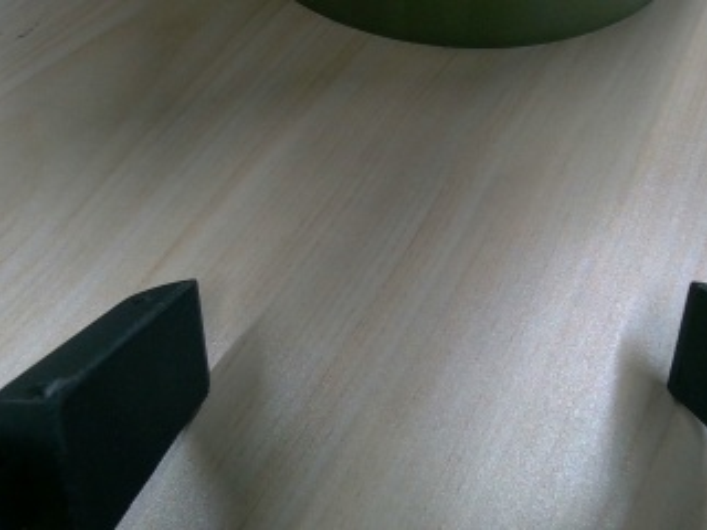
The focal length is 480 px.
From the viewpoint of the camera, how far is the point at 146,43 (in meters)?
0.149

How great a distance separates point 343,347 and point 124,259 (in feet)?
0.181

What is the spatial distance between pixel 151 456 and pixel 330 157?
0.262 feet

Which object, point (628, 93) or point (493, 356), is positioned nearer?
point (493, 356)

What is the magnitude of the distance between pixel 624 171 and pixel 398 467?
3.56 inches

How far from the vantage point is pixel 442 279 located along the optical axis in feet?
0.348

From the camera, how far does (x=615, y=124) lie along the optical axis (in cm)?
12.3

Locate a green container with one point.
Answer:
(473, 16)

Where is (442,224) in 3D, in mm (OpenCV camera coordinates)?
(21, -10, 113)

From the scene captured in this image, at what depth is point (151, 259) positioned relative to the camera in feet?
0.374

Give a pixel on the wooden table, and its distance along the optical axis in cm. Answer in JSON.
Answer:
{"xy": [423, 219], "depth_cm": 11.4}

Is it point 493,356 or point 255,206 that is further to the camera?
point 255,206

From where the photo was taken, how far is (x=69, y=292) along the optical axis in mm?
112

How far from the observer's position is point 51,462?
0.178ft

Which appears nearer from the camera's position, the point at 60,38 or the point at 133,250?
the point at 133,250

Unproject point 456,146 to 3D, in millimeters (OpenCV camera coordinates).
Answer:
(27, -31, 123)

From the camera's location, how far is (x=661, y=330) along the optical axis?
9.7 centimetres

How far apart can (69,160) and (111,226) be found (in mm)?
26

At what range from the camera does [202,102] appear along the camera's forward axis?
136 millimetres
